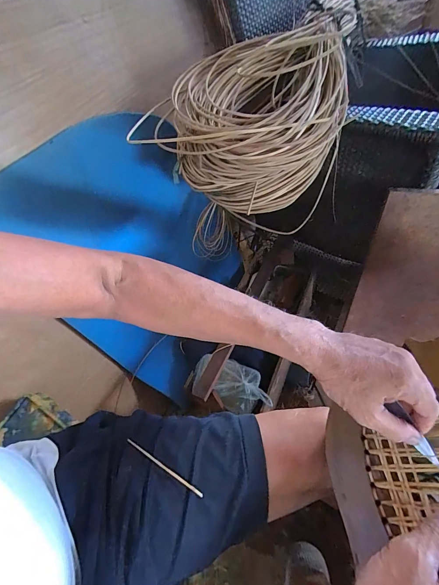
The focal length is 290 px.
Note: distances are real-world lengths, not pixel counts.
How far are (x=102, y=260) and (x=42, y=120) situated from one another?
0.437m

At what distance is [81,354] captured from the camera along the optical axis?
2.296 ft

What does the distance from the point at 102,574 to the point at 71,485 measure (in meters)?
0.094

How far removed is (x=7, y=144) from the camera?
1.650 ft

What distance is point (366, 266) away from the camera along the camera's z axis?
0.752 meters

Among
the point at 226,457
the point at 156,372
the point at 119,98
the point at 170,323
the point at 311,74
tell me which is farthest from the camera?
the point at 156,372

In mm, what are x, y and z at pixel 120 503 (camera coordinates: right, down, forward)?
(-116, 247, 363)

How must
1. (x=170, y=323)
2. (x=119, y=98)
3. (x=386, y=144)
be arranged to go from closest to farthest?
(x=170, y=323)
(x=386, y=144)
(x=119, y=98)

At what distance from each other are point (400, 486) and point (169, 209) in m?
0.701

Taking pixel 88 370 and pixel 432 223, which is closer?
pixel 432 223

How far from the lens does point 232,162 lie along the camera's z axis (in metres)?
0.437

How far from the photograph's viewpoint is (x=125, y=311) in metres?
0.321

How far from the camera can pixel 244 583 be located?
67.2 centimetres

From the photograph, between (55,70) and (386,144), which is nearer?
(55,70)

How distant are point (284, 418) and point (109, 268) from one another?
30.7cm

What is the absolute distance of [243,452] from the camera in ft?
1.301

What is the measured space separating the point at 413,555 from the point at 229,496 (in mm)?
208

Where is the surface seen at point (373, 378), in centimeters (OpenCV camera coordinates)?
(14.6, 8.1, 28.1)

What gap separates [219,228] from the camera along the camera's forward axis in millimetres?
741

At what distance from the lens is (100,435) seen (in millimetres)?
427

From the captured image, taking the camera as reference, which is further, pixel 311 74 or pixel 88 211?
pixel 88 211

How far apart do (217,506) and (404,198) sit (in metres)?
0.637

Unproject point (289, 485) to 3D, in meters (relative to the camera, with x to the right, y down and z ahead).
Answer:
(0.088, 0.241, 0.383)
